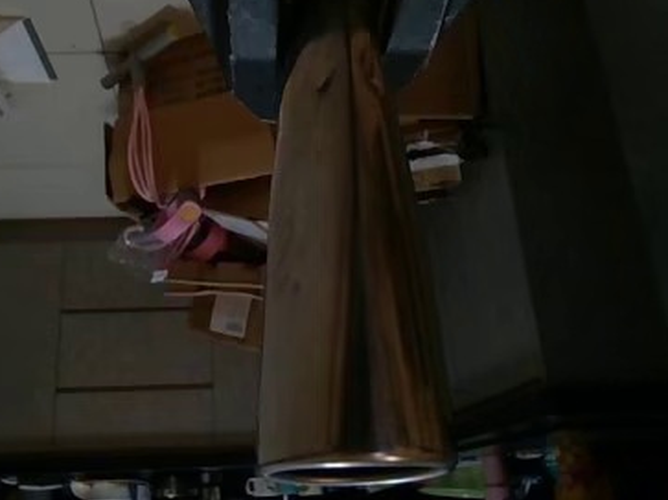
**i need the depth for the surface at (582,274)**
I'd say 1005 millimetres.

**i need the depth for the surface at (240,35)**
I'd say 76 millimetres.

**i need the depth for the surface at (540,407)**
I'd say 972 millimetres.

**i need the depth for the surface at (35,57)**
I'd say 1196 millimetres.

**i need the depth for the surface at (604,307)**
I'd say 992 millimetres.

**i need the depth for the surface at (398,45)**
I'd say 83 millimetres.

